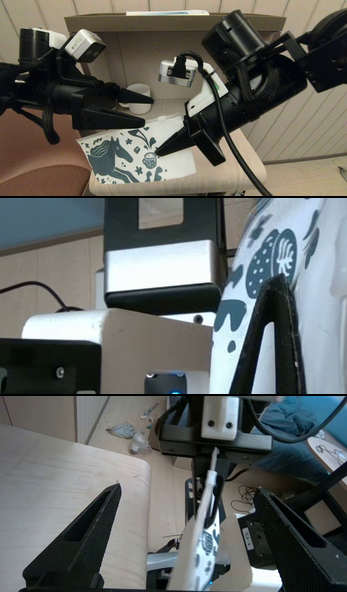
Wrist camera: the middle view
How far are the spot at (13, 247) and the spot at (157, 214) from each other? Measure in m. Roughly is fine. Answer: The spot at (13, 247) and the spot at (157, 214) sit about 1.2 m from each other.
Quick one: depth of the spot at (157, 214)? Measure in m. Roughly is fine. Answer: Looking through the camera, the spot at (157, 214) is about 0.5 m away.
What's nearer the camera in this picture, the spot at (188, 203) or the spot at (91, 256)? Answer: From the camera's viewpoint, the closer of the spot at (188, 203) and the spot at (91, 256) is the spot at (188, 203).
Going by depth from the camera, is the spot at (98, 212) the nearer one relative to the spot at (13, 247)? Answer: Yes.
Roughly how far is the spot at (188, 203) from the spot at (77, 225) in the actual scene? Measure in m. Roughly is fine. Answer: Measured point to point, the spot at (188, 203) and the spot at (77, 225) are 0.9 m apart.
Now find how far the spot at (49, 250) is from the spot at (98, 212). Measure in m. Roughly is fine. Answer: Going straight from the spot at (98, 212) to the spot at (49, 250) covers 0.3 m.
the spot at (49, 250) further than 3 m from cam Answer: No.
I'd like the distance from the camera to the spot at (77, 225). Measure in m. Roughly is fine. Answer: In this image, the depth of the spot at (77, 225) is roughly 1.4 m.
